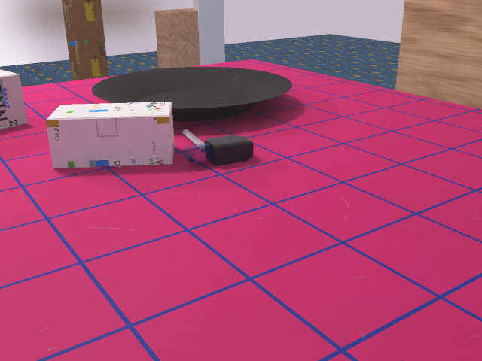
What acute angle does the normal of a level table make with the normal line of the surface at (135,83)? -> 23 deg.
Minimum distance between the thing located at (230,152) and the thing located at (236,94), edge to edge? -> 0.052 m.
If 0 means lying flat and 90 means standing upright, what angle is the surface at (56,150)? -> 90 deg.
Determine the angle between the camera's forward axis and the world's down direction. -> 68 deg.
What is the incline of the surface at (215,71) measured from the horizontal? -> 23 deg.
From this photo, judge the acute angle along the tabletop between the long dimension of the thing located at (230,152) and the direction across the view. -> 24 deg.
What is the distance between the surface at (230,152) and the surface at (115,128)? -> 0.071 m.
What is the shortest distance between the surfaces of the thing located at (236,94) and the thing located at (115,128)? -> 0.030 m.
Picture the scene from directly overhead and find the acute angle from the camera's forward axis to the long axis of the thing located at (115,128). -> 85 deg.
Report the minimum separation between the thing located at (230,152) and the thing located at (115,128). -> 0.007 m.
